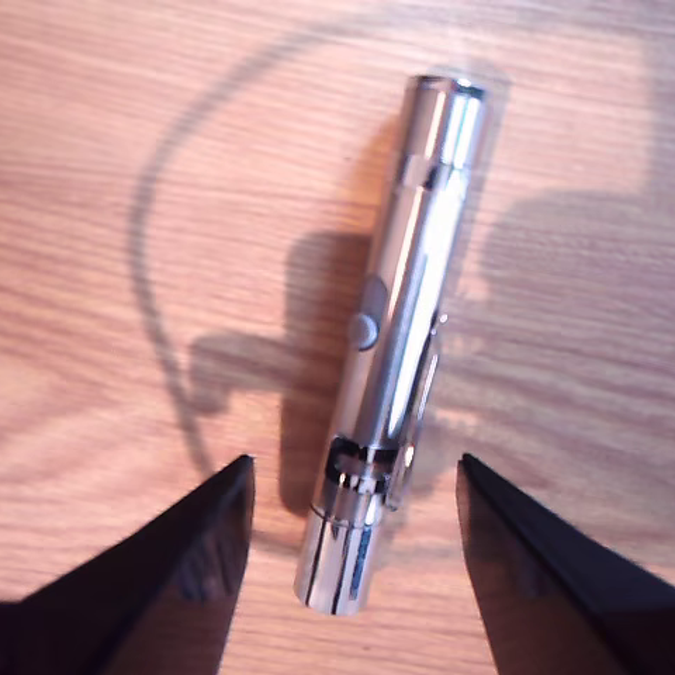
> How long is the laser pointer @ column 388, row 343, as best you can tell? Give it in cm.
Roughly 11.3cm
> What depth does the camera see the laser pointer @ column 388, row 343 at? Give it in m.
Roughly 0.126m
